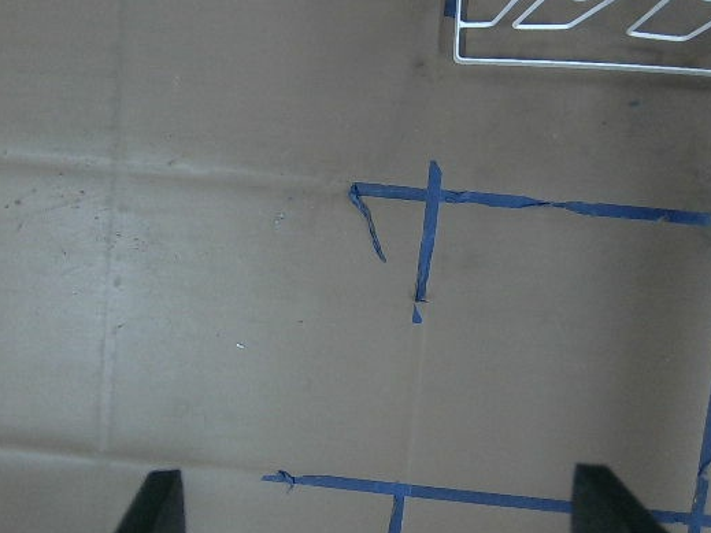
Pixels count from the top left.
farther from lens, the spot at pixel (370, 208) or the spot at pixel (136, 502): The spot at pixel (370, 208)
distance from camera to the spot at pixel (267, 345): 51.1 centimeters
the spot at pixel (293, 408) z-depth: 51.7 centimeters
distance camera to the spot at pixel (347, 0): 48.0 centimeters
